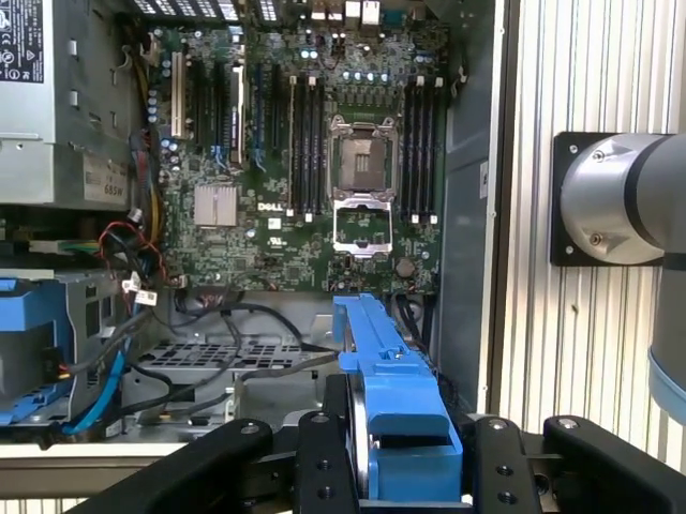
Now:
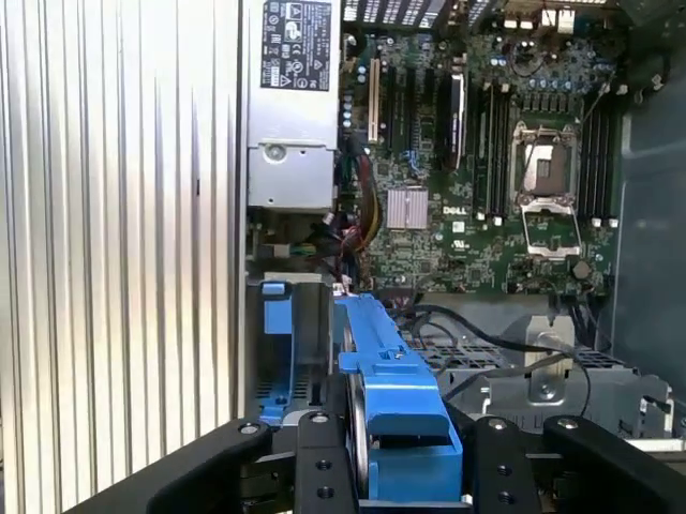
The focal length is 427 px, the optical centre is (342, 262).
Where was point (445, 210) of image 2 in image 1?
[260, 206]
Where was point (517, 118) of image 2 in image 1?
[334, 112]
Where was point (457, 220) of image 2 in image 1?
[272, 216]
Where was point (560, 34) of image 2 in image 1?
[367, 26]
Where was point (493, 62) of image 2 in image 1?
[304, 55]
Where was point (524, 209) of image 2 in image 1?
[338, 205]
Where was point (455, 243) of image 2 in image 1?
[271, 240]
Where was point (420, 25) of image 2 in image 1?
[225, 17]
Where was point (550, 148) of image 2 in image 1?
[368, 142]
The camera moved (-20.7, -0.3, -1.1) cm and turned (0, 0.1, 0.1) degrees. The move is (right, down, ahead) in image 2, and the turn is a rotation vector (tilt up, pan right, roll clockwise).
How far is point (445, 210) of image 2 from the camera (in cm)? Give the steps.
In image 1: (260, 206)
Lens distortion: small
With the camera's turn undone = (260, 206) rotated by (0, -0.1, -0.1) degrees = (259, 206)
Disparity in x = 259 − 445 = -186 px
Pixels from centre = 259 − 342 = -83 px
Depth = (focal length × move right − pixels from centre × move ahead) ÷ disparity = (427 × (-20.7) − (-83) × (-1.1)) ÷ (-186) = (-8838.9 − 91.3) ÷ (-186) = -8930.2 ÷ (-186) = 48.0 cm
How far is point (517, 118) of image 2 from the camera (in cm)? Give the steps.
In image 1: (334, 112)
Lens distortion: small
With the camera's turn undone = (334, 112) rotated by (0, -0.1, -0.1) degrees = (333, 112)
Disparity in x = 333 − 517 = -184 px
Pixels from centre = 333 − 342 = -9 px
Depth = (focal length × move right − pixels from centre × move ahead) ÷ disparity = (427 × (-20.7) − (-9) × (-1.1)) ÷ (-184) = (-8838.9 − 9.9) ÷ (-184) = -8848.8 ÷ (-184) = 48.1 cm
